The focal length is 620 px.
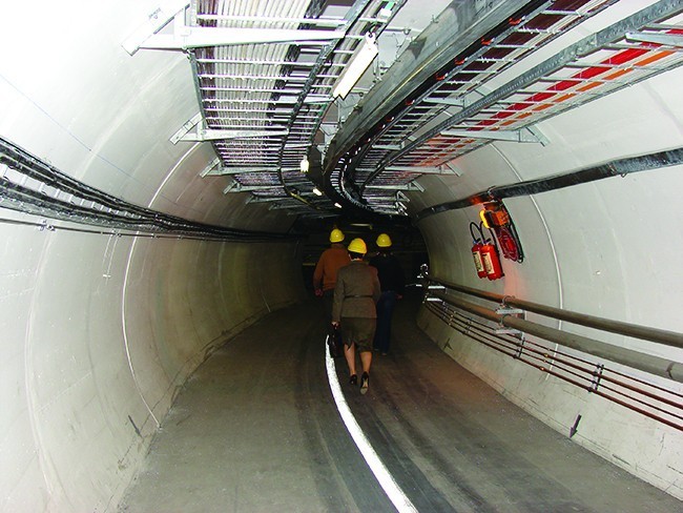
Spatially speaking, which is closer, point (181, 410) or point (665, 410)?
point (665, 410)

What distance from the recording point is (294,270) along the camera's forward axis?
76.8 feet

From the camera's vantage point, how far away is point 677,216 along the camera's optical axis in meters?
4.87

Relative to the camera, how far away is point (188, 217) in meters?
9.13

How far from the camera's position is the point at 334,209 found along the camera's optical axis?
18.5 m

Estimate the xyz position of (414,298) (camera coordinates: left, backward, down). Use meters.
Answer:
(-2.65, -22.42, 1.51)

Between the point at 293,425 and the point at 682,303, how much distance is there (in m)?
4.07

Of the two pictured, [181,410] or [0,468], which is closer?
[0,468]

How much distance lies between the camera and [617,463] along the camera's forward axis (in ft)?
18.0

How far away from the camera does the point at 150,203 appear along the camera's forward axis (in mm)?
6816

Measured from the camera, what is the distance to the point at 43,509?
12.0ft

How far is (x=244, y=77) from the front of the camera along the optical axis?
4672 mm

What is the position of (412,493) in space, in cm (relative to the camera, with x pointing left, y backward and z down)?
(-58, -502, 193)

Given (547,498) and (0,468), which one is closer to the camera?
(0,468)

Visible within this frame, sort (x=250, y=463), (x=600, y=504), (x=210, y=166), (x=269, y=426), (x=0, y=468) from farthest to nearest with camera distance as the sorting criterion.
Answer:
1. (x=210, y=166)
2. (x=269, y=426)
3. (x=250, y=463)
4. (x=600, y=504)
5. (x=0, y=468)

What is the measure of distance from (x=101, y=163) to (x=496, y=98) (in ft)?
10.2

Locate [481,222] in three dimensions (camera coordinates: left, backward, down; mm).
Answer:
(-2172, -9562, -529)

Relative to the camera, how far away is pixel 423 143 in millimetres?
7113

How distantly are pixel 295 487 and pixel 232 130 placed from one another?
3525 millimetres

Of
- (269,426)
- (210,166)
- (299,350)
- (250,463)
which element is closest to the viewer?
(250,463)

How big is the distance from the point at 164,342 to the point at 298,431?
2.76 meters

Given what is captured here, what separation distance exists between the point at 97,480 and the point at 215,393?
3.65 metres

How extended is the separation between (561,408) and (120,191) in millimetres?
4973
